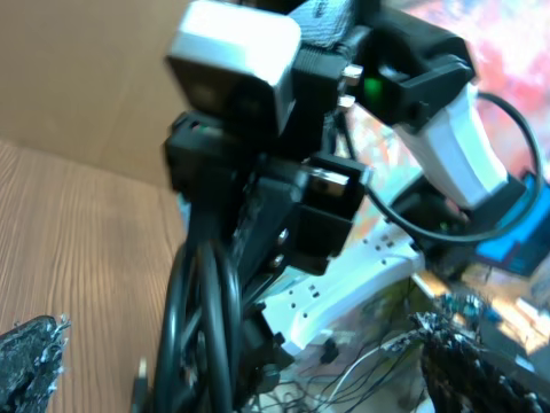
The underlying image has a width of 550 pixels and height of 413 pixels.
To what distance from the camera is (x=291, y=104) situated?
156 millimetres

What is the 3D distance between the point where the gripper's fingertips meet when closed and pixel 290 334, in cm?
34.9

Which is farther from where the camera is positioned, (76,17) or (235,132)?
(76,17)

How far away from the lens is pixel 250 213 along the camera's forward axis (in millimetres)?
163

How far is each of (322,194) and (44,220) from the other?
0.596 meters

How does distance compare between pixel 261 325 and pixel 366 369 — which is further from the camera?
pixel 366 369

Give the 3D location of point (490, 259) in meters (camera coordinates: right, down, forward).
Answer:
(0.854, 0.212, 1.539)

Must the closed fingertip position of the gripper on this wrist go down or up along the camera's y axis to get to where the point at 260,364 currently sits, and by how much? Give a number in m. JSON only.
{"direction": "down", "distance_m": 0.147}

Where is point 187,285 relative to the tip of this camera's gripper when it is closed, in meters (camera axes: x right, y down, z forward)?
(-0.025, -0.004, 0.046)

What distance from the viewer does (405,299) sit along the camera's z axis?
1.548 metres

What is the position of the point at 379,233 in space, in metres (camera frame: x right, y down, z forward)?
(0.123, 0.032, 0.452)

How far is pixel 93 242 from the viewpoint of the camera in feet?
2.082

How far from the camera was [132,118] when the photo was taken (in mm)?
785

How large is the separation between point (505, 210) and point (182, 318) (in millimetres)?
390

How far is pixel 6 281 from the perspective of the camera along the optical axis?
1.581 feet

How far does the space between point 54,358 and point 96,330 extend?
0.477m

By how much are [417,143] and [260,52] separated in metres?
0.238

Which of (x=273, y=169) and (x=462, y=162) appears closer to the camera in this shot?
(x=273, y=169)

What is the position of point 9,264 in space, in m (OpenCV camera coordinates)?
(-0.383, 0.084, 0.506)

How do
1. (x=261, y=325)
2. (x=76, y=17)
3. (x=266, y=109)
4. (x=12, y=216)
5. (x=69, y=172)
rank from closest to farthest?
1. (x=266, y=109)
2. (x=261, y=325)
3. (x=12, y=216)
4. (x=76, y=17)
5. (x=69, y=172)

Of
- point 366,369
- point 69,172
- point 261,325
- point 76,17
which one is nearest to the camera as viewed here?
point 261,325

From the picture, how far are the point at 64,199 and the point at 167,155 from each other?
611 mm

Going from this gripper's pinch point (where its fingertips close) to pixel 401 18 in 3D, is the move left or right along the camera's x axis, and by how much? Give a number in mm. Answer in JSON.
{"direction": "right", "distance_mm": 90}

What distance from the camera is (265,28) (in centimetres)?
12.6

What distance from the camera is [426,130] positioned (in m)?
0.302

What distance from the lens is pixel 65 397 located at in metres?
0.413

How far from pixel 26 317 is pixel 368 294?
1.424ft
